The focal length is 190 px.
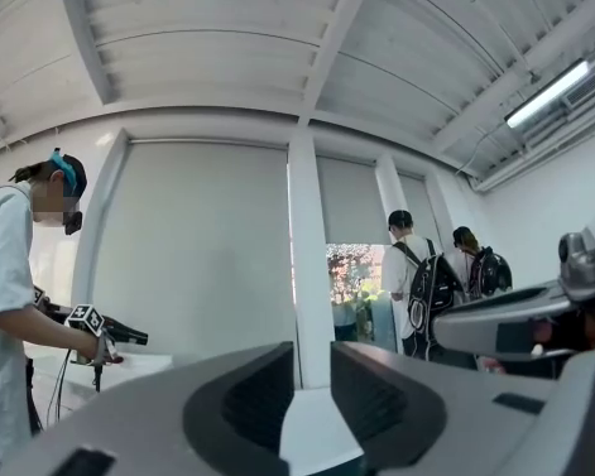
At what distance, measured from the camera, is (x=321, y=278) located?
4.216 ft

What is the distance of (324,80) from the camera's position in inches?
50.26

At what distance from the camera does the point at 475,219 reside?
2.095 m

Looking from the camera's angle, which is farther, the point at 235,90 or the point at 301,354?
the point at 235,90

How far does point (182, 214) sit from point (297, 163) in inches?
39.33

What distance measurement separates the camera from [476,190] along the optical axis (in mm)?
2323

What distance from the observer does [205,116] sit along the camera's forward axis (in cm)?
144.0

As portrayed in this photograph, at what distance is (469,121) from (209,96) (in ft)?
8.576

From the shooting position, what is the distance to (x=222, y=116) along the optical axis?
1482mm

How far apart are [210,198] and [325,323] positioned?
4.075ft

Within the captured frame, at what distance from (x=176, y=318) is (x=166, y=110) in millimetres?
1717

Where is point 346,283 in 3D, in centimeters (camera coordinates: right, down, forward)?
(40.7, 37.9, 151.6)

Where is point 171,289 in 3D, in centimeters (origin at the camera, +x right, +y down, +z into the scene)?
(-83.9, 33.0, 112.3)

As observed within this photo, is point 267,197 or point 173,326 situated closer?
point 173,326

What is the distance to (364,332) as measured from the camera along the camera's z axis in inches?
58.78

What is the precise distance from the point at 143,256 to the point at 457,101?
10.517 feet

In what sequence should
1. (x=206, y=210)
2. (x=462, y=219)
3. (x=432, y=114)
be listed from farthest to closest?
(x=462, y=219), (x=432, y=114), (x=206, y=210)

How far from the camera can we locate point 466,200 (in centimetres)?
216.9

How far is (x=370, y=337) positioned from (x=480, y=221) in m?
2.474

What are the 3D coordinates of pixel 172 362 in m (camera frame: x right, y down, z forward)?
(-0.702, 0.671, 0.833)

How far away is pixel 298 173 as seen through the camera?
1.552 metres

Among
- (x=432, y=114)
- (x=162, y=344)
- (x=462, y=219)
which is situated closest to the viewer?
(x=162, y=344)

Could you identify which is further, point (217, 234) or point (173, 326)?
point (217, 234)
